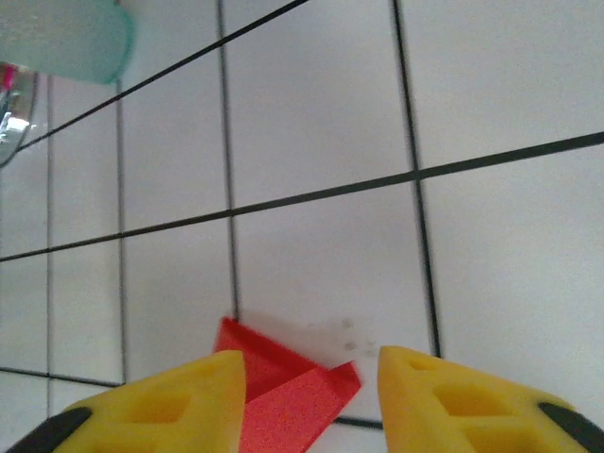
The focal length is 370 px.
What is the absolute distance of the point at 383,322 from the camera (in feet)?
0.505

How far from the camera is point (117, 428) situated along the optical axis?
58 mm

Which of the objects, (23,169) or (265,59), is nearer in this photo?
(265,59)

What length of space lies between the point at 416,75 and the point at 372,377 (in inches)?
4.98

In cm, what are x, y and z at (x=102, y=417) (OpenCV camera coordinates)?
(-3.3, 3.1, 6.1)

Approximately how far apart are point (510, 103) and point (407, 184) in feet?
0.152

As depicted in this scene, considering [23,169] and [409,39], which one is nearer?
[409,39]

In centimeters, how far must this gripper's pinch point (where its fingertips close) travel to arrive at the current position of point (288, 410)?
7.0

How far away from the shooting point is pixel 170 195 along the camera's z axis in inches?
8.98

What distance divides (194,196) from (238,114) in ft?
0.175

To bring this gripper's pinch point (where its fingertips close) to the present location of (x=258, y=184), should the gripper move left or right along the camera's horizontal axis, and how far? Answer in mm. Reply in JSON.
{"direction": "left", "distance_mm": 25}

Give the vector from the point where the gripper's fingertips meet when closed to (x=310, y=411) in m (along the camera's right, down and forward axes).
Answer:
(0.001, 0.039, 0.057)

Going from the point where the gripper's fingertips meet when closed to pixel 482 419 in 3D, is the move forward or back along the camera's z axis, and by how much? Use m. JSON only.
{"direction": "back", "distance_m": 0.035}

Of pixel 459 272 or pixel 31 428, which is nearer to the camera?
pixel 459 272

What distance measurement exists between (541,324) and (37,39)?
28.4cm

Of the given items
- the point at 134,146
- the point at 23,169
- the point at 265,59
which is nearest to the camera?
the point at 265,59

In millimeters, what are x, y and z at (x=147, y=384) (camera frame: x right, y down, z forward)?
(-30, 30, 72)

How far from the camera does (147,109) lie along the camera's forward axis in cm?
24.6

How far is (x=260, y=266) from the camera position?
189mm

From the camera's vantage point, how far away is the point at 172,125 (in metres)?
0.232

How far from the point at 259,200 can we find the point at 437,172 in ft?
0.290

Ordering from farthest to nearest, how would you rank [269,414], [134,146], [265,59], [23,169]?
[23,169] → [134,146] → [265,59] → [269,414]

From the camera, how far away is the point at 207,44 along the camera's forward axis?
220mm

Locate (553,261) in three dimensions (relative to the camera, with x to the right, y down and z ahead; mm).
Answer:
(85, 11, 125)

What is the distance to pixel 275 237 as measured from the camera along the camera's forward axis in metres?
0.185

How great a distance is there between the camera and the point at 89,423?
60mm

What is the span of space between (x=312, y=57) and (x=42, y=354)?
308mm
